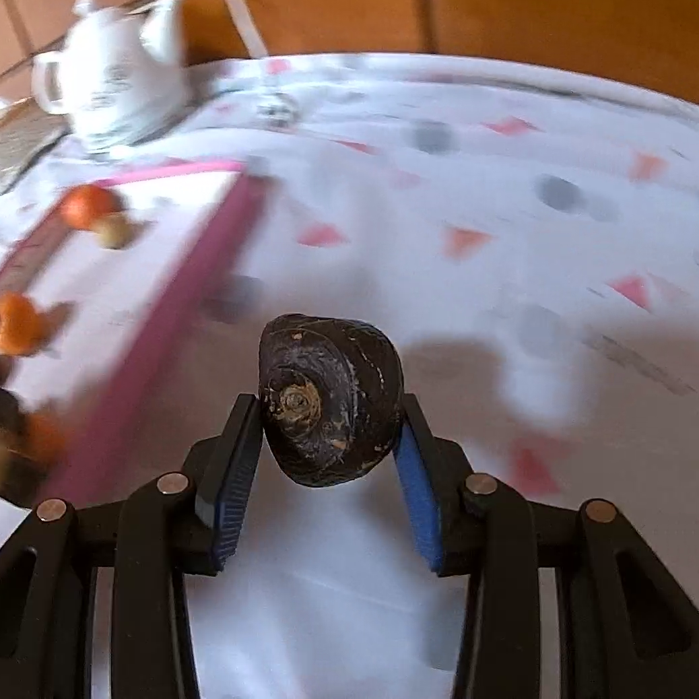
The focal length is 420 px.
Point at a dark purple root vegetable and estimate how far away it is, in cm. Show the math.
Location: (332, 384)
Endpoints: (331, 318), (331, 485)
Apparent size = 485 − 318 = 167 px
Real size ≈ 4.5 cm
Distance from the camera = focal length × real size ÷ apparent size = 420 × 4.5 ÷ 167 = 11.3 cm
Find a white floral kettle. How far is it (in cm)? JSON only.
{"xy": [118, 71], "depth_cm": 34.9}
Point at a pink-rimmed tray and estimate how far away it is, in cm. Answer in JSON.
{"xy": [118, 311], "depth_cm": 22.7}
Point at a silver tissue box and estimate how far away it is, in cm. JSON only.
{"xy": [3, 147], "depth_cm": 46.1}
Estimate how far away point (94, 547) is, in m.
0.062
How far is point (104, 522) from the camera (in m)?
0.068
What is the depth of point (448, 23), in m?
0.343
